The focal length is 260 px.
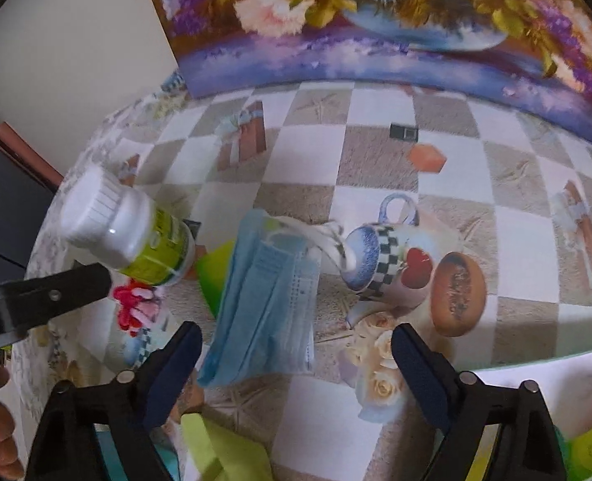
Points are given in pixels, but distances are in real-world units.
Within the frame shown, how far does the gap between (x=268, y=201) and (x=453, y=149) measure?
16.0 centimetres

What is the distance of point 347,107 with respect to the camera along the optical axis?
8.66 inches

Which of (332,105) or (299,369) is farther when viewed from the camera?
(332,105)

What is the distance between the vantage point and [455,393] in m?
0.058

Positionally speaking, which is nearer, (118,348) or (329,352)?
(329,352)

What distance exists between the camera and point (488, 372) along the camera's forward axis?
0.104 m

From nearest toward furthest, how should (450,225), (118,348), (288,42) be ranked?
(450,225) → (118,348) → (288,42)

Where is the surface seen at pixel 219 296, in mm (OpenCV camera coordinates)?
(-47, 33, 147)

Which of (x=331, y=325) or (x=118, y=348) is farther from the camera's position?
(x=118, y=348)

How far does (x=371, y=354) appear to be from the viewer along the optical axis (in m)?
0.134

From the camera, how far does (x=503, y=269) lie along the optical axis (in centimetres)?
12.7

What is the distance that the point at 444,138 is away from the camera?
0.584 feet

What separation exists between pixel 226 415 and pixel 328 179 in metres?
0.187

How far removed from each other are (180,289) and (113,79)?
1.771ft

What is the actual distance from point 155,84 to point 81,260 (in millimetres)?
368

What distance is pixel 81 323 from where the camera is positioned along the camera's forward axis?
20.2 cm

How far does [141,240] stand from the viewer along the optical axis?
0.457 feet

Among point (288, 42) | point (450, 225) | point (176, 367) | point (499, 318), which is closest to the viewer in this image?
point (176, 367)

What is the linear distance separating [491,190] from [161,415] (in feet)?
0.769

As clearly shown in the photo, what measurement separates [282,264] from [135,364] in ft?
0.567

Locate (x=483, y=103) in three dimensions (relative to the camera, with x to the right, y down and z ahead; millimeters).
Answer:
(196, -148, 185)

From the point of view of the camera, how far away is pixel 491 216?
143mm

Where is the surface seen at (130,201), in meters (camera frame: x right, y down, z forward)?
(-0.101, -0.025, 0.132)
